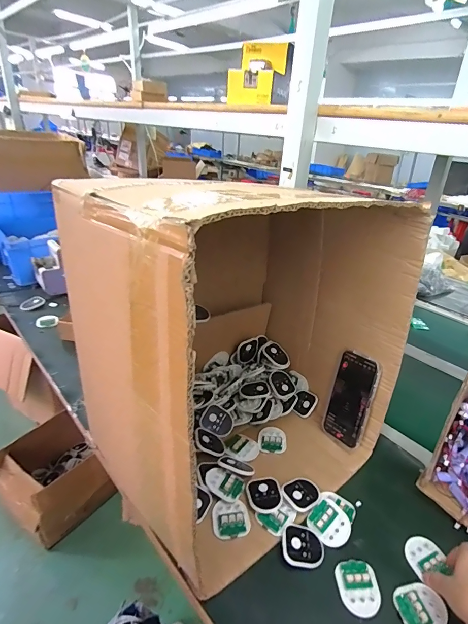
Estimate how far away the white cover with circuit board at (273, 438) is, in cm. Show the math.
Endpoints: (257, 440), (286, 440)
Actual size: about 5.2 cm
Apparent size = 286 - 257 = 29 px
Focal length: about 350 px
Depth = focal length * actual size / apparent size = 350 * 5.2 / 29 = 62.8 cm
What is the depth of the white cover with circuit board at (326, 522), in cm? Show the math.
Endpoints: (312, 507), (347, 542)
Actual size: about 6.9 cm
Apparent size = sqrt((347 - 312)^2 + (542 - 507)^2) = 49 px
Depth = focal length * actual size / apparent size = 350 * 6.9 / 49 = 49.3 cm
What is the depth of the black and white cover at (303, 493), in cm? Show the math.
Endpoints: (288, 481), (313, 506)
Actual size: about 5.4 cm
Apparent size = sqrt((313 - 288)^2 + (506 - 481)^2) = 35 px
Depth = focal length * actual size / apparent size = 350 * 5.4 / 35 = 54.0 cm
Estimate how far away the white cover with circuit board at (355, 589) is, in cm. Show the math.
Endpoints: (350, 559), (367, 619)
Actual size: about 7.7 cm
Apparent size = sqrt((367 - 350)^2 + (619 - 559)^2) = 62 px
Depth = focal length * actual size / apparent size = 350 * 7.7 / 62 = 43.5 cm
